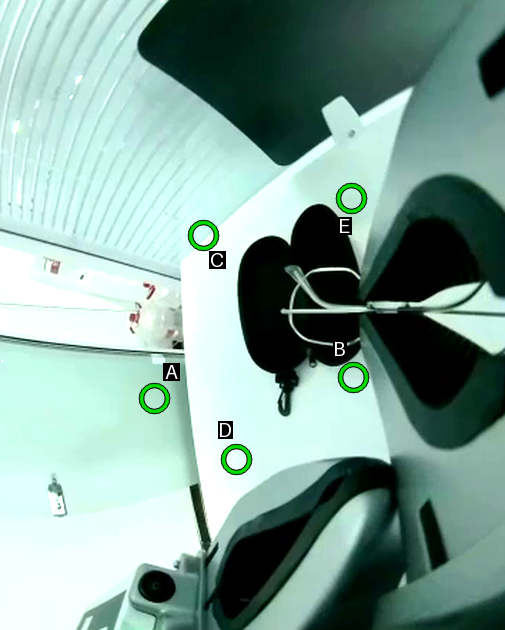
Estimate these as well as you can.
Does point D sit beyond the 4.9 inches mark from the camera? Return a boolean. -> True
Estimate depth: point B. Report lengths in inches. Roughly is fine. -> 7
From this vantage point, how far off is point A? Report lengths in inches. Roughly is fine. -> 47
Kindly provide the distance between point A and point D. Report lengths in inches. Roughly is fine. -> 44
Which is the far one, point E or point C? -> point C
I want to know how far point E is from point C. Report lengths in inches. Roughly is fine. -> 11
